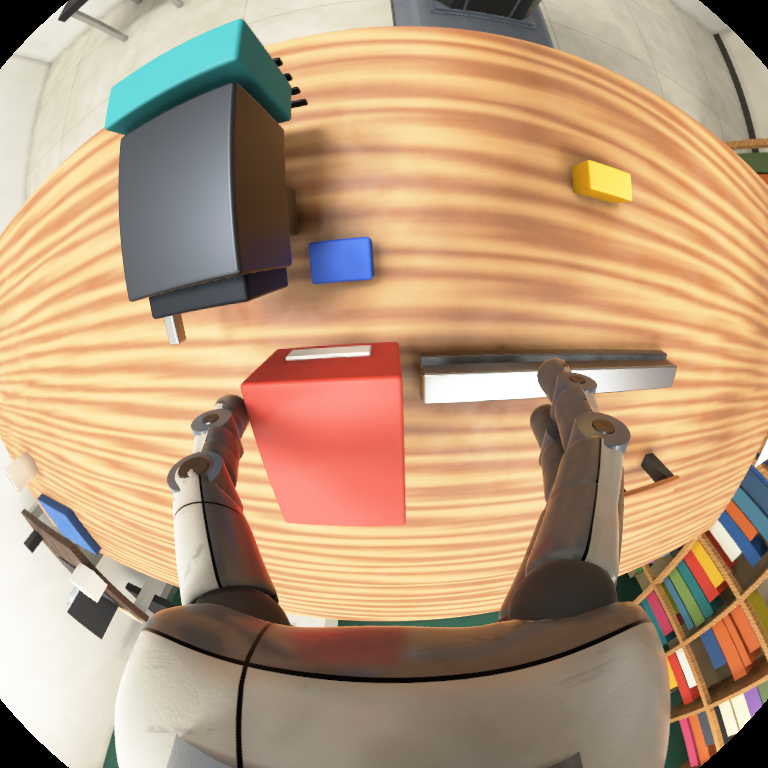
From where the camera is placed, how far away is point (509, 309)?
21.0 centimetres

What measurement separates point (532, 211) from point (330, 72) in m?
0.19

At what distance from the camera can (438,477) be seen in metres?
0.28

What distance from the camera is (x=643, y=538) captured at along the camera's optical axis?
1.176 ft

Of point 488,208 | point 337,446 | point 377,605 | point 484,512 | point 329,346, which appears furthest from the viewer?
point 377,605

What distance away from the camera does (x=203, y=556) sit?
0.05m

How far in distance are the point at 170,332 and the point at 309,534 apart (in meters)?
0.28

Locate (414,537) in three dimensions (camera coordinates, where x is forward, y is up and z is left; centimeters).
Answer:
(31.9, -18.0, -3.6)

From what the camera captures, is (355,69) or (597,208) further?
(597,208)

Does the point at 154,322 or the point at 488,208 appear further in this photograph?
the point at 154,322

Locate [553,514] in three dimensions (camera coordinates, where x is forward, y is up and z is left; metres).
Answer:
(0.048, -0.025, -0.033)

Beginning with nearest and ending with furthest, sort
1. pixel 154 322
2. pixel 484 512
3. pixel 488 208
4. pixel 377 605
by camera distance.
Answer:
pixel 488 208, pixel 154 322, pixel 484 512, pixel 377 605

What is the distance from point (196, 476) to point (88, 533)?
867 mm

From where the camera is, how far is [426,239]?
0.627 ft

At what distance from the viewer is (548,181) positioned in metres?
0.17

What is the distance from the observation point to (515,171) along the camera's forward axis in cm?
16.5

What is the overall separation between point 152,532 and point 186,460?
50.0cm

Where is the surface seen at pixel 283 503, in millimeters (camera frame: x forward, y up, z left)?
(148, -65, 55)

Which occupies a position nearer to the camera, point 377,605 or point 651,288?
point 651,288

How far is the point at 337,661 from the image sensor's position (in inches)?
0.88

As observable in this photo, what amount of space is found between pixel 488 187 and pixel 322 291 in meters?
0.14

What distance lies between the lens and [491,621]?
5.627ft

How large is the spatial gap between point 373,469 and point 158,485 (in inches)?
14.10
